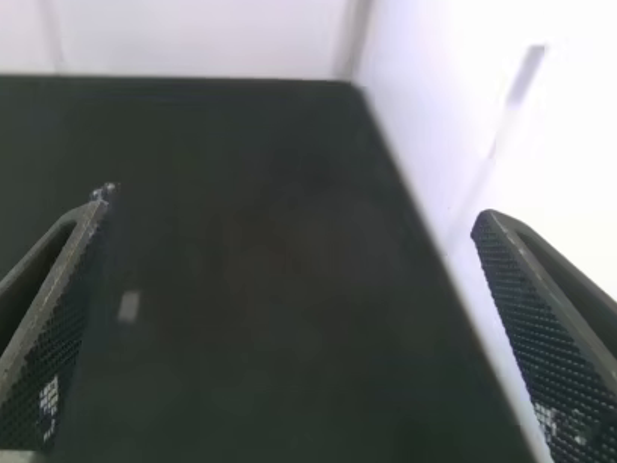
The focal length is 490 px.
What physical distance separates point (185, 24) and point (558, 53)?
48.5 cm

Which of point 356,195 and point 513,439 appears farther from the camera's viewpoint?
point 356,195

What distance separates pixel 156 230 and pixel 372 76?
38.7 cm

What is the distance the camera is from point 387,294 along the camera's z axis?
1.463 ft

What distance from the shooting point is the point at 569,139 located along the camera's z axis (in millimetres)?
348

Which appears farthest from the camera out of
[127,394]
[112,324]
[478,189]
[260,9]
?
[260,9]

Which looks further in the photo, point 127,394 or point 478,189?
point 478,189

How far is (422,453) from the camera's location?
0.342 metres

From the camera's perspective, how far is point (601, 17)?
0.321 metres

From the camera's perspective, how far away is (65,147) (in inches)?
21.55

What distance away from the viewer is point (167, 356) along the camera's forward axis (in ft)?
1.199

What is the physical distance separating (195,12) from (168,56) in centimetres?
7.3

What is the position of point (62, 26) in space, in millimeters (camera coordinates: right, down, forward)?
(-332, -278, 633)

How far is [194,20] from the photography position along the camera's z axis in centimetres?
66.2

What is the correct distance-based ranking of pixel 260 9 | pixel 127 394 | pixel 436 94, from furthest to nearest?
pixel 260 9 > pixel 436 94 > pixel 127 394

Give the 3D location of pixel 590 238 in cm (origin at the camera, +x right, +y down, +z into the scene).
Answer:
(17.6, 0.5, 33.1)

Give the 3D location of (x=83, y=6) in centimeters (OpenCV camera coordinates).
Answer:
(-29.7, -29.8, 62.4)

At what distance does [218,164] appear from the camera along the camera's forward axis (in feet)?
1.837

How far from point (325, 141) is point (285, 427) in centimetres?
38.0

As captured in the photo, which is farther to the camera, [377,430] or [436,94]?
[436,94]

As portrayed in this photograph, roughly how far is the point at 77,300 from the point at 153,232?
38.3cm

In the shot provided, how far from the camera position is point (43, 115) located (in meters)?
0.591

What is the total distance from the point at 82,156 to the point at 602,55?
0.488 meters
